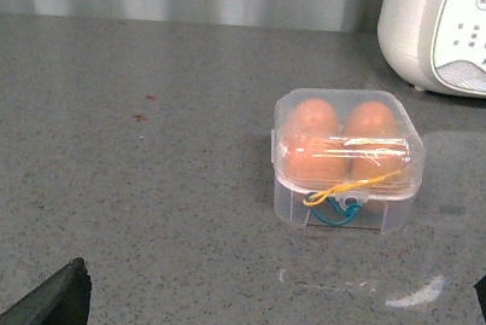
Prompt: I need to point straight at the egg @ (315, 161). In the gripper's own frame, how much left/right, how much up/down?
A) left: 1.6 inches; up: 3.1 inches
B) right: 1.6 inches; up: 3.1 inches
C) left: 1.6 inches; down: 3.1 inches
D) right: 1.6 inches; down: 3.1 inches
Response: D)

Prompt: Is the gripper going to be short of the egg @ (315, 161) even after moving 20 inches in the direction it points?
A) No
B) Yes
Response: A)

